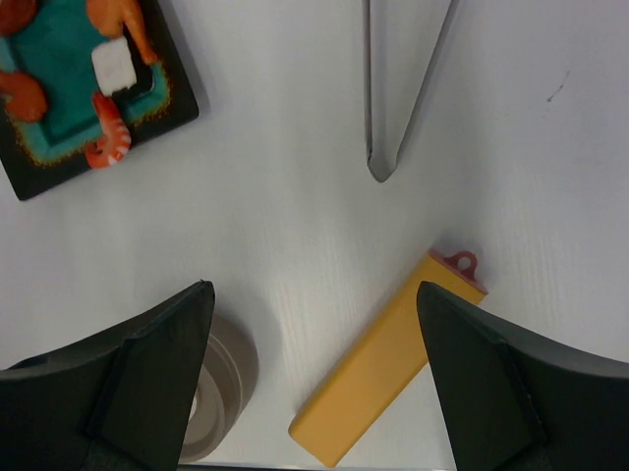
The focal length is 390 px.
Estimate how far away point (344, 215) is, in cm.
31.5
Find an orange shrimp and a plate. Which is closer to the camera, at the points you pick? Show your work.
Orange shrimp: at (103, 152), depth ≈ 32.1 cm
Plate: at (42, 154), depth ≈ 36.0 cm
Compare the depths: 32.1 < 36.0
Answer: orange shrimp
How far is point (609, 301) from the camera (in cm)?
27.8
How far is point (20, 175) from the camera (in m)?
0.36
